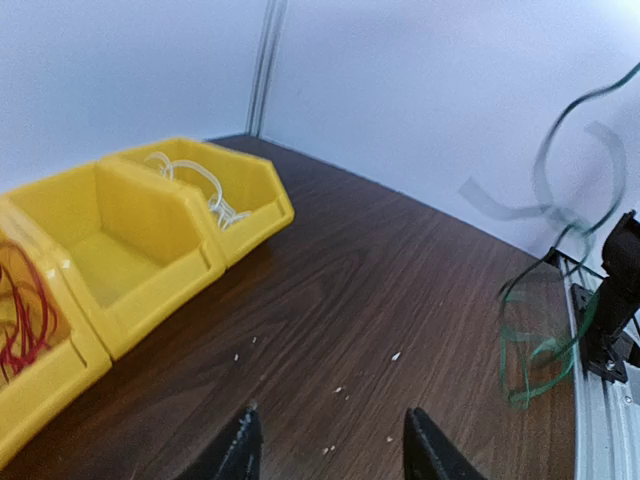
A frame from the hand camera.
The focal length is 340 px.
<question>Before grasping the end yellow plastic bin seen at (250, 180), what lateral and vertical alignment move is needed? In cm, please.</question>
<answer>left by 9, then up by 1</answer>
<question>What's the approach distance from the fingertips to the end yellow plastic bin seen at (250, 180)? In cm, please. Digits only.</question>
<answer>29</answer>
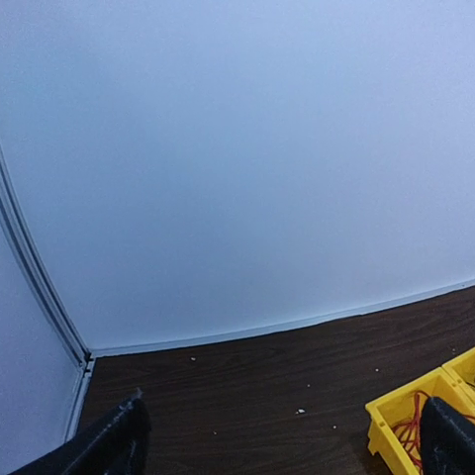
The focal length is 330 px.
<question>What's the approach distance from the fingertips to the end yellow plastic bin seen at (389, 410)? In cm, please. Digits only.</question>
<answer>19</answer>
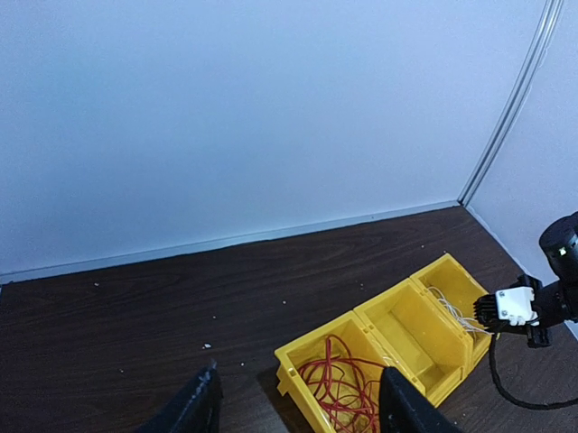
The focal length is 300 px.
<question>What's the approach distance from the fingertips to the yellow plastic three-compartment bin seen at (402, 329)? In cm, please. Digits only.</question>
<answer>28</answer>
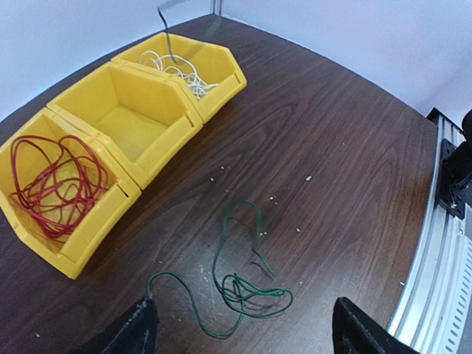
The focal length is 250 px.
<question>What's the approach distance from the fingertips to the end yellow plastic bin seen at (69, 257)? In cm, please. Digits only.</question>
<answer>8</answer>
